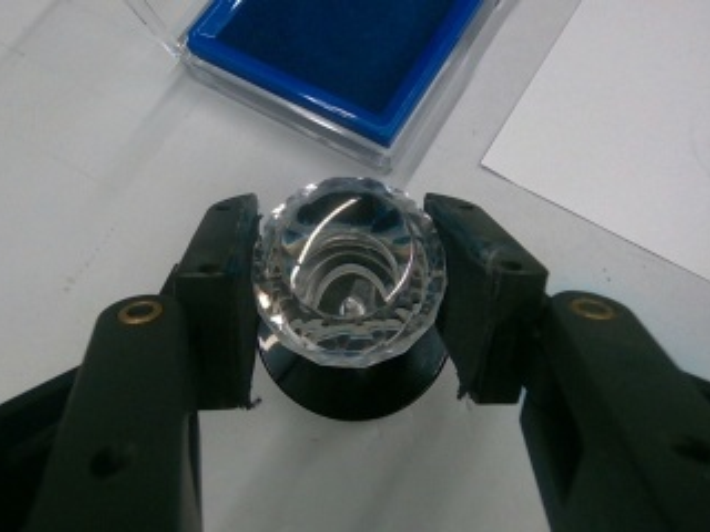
the surface at 429,351 camera depth - 13.0 cm
camera depth of the stamp seen at 349,291 - 9.9 cm
measured depth of the surface at 540,176 - 16.3 cm
the surface at 87,364 depth from viewpoint - 6.3 cm
the surface at 67,262 camera distance - 15.6 cm
Euclidean distance the surface at 205,477 to the stamp seen at 349,291 - 8.0 cm
the surface at 29,433 camera distance - 6.6 cm
the surface at 205,477 observed depth - 13.6 cm
